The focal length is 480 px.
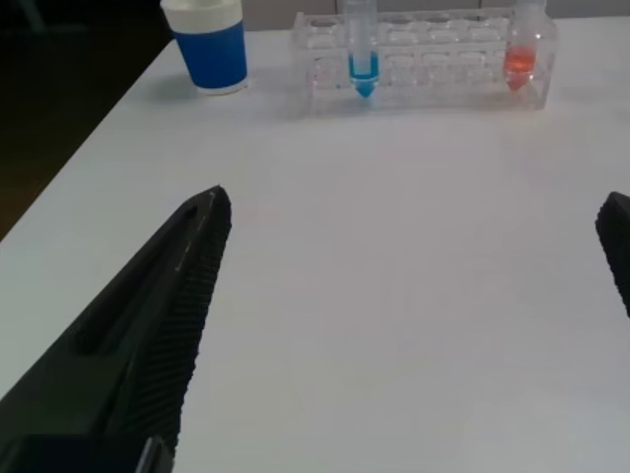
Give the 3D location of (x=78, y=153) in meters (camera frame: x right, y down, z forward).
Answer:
(-0.210, -0.075, 0.457)

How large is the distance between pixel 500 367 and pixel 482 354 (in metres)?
0.01

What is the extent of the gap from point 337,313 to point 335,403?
57mm

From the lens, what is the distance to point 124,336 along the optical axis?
0.08 m

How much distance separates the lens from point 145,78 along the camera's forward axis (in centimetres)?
56.8

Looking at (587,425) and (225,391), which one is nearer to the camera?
(587,425)

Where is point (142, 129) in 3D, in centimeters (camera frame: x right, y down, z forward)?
(-16.3, -10.3, 48.0)

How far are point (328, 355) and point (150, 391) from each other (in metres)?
0.20

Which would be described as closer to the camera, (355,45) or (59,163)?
(355,45)

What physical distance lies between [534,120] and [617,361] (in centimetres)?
25.5

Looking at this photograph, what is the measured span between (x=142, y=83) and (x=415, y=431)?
0.49m

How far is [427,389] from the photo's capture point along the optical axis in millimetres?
244

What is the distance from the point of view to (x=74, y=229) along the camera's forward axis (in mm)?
376

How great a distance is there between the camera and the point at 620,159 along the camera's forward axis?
366mm

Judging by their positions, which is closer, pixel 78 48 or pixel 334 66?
pixel 334 66

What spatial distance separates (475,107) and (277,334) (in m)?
0.30

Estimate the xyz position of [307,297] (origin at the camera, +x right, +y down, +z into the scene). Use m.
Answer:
(-0.004, 0.037, 0.299)

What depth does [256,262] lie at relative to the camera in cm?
32.7

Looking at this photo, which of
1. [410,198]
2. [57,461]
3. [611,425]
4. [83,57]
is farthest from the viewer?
[83,57]

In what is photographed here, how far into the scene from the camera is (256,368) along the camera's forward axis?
0.27 metres

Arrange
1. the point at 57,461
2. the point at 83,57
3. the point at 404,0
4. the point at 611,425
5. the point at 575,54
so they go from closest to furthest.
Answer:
the point at 57,461 < the point at 611,425 < the point at 575,54 < the point at 404,0 < the point at 83,57

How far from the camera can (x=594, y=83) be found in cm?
46.3

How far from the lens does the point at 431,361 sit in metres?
0.26
